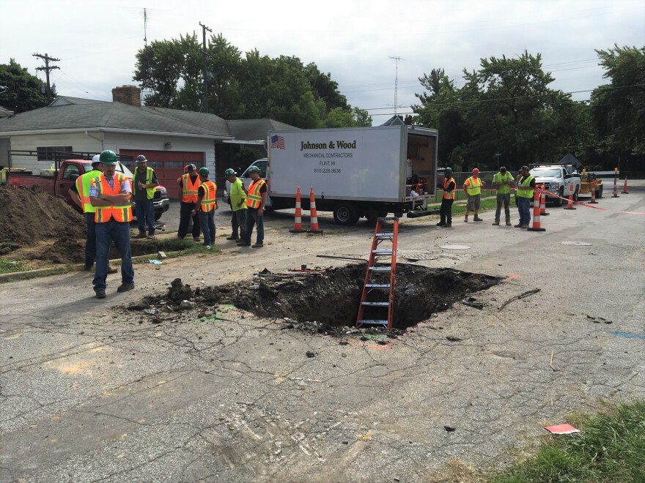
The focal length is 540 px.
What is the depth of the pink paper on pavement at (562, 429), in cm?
371.1
